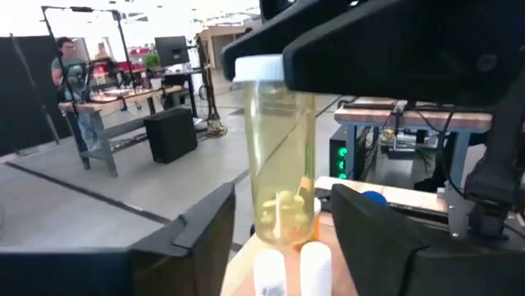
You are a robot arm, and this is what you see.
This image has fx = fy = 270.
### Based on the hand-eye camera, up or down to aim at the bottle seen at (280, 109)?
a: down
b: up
b

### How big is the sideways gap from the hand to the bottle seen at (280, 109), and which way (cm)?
Left: 0.5 centimeters

